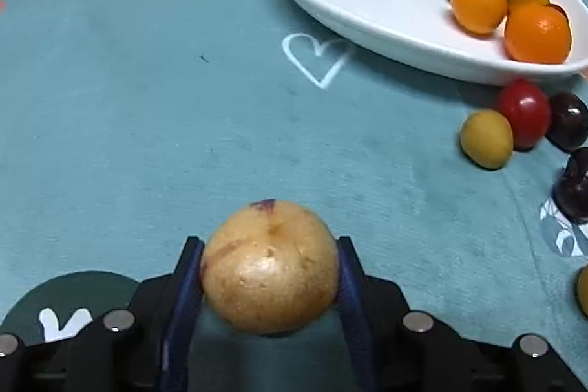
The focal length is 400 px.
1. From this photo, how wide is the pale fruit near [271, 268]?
roughly 3.7 cm
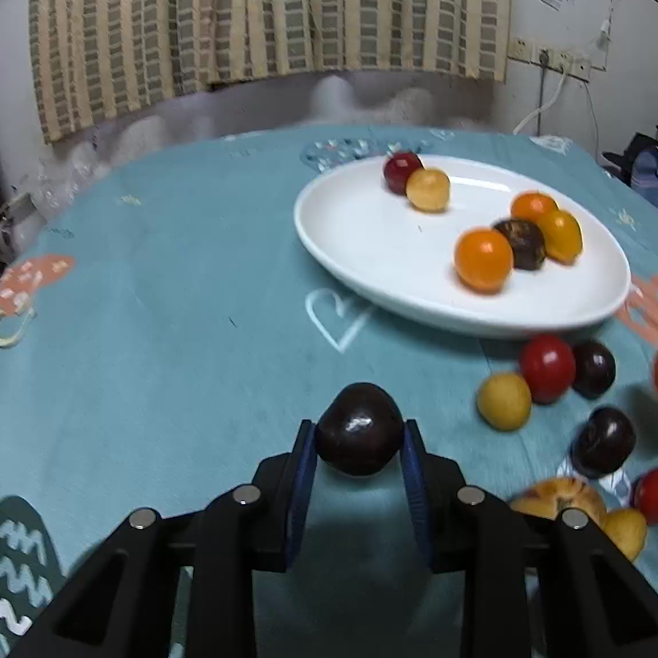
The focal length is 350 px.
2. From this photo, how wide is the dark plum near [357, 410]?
roughly 2.8 cm
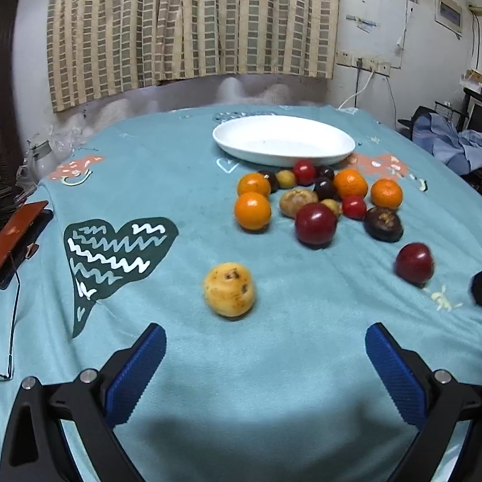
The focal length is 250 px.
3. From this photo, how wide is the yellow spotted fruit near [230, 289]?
roughly 3.7 cm
